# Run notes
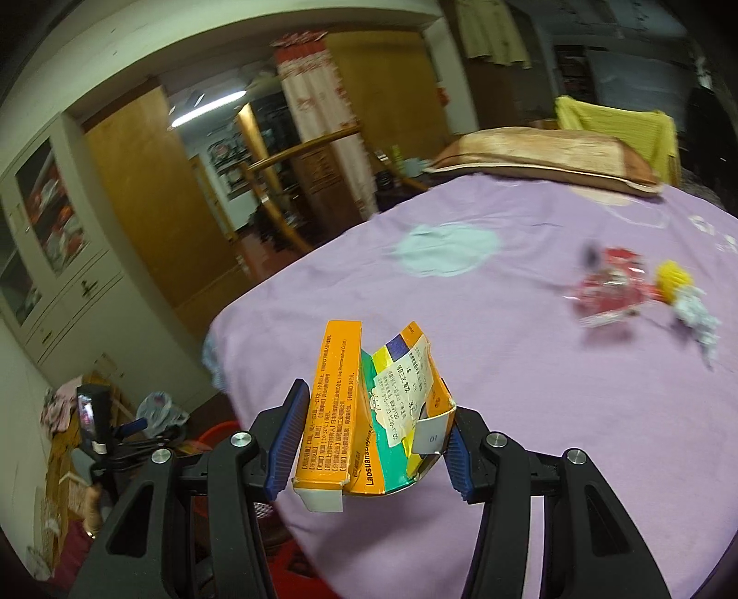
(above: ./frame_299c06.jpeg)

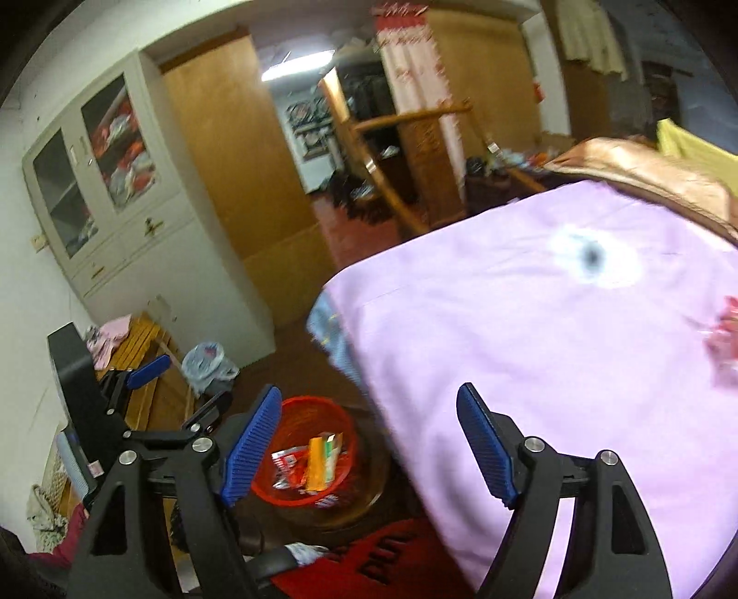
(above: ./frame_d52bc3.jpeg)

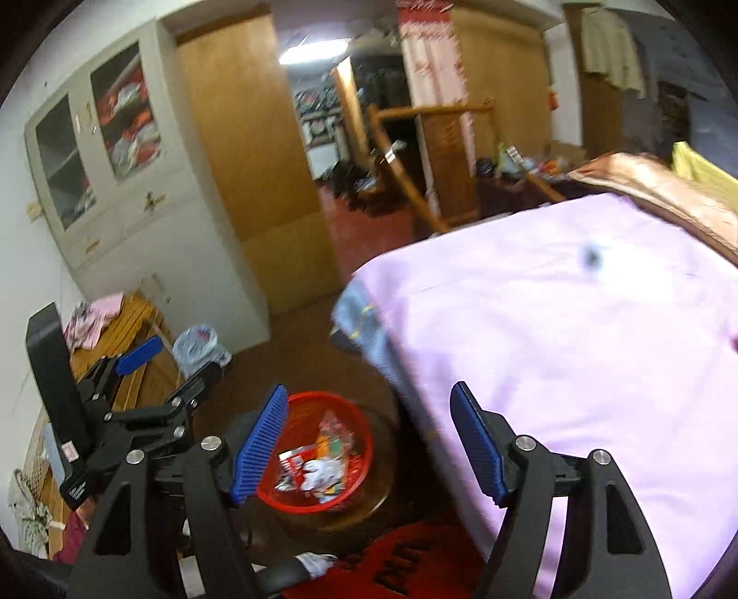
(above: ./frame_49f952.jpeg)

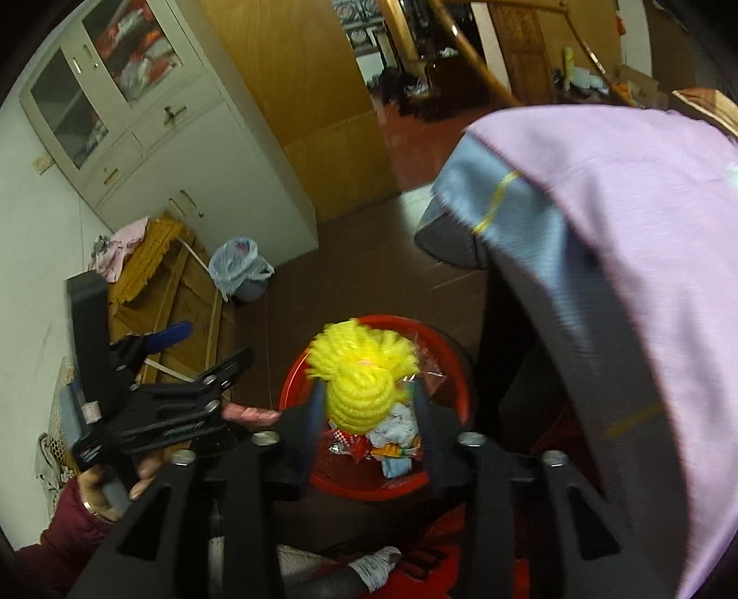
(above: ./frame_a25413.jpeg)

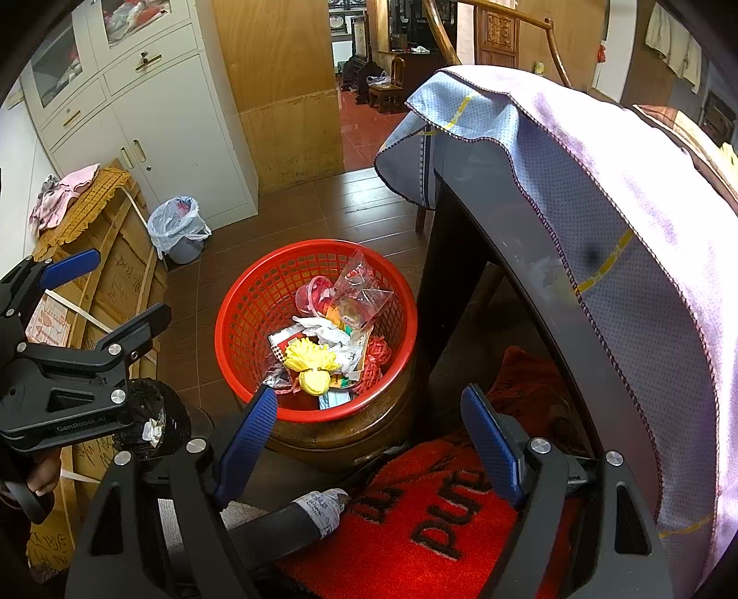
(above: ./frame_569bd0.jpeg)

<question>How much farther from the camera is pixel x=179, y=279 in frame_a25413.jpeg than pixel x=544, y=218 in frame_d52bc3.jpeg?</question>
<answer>20.5 in</answer>
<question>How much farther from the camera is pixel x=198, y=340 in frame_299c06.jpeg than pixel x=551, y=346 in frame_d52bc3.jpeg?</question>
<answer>54.7 in</answer>
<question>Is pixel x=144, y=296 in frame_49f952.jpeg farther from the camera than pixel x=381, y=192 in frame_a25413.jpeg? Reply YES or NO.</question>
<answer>NO</answer>
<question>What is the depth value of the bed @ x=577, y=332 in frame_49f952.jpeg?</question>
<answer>8.7 in</answer>
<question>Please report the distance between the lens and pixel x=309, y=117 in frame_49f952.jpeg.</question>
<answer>162.4 in</answer>
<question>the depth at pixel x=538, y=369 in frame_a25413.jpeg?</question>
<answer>29.4 in</answer>
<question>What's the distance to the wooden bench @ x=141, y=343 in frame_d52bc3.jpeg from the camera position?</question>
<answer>35.3 in</answer>
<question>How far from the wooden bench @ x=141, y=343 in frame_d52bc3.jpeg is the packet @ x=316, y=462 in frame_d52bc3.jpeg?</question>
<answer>38.5 in</answer>
